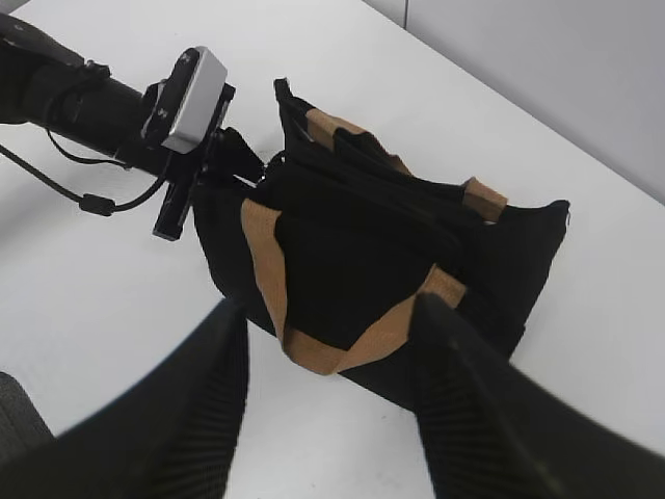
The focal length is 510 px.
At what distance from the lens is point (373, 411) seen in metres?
0.44

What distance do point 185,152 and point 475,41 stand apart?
0.37m

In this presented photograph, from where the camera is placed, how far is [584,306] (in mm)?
462

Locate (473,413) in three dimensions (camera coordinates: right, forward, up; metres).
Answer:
(0.021, 0.078, -0.028)

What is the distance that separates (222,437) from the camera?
9.7 cm

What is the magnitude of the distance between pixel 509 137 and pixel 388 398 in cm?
29.6

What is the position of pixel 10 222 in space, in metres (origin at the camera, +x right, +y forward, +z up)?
(-0.352, 0.559, 0.008)

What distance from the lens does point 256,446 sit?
0.44 meters

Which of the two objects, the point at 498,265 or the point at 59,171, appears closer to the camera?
the point at 498,265

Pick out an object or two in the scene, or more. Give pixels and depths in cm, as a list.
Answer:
- bag (364, 239): 32.8 cm

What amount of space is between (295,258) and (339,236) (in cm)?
4.1

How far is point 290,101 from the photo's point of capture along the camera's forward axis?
362mm

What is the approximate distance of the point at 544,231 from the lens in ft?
1.00

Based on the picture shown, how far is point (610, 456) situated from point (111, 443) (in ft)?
0.20

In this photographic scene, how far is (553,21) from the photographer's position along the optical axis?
18.99 inches

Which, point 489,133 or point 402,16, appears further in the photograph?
point 402,16

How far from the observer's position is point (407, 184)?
13.02 inches

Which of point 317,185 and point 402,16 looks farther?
point 402,16
